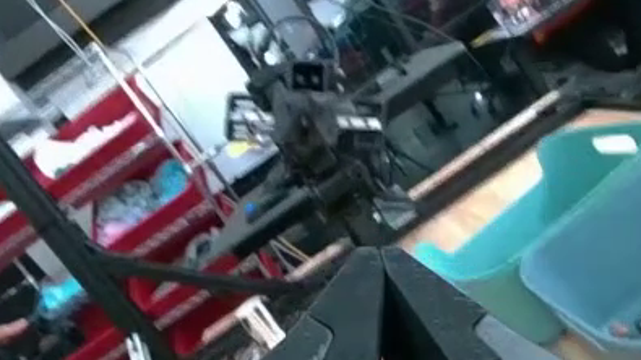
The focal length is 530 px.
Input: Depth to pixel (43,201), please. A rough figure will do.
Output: The camera is 0.7 m from pixel (43,201).
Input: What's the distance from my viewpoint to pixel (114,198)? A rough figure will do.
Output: I'd say 2.6 m.
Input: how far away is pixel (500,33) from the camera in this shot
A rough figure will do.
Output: Roughly 2.5 m from the viewpoint.
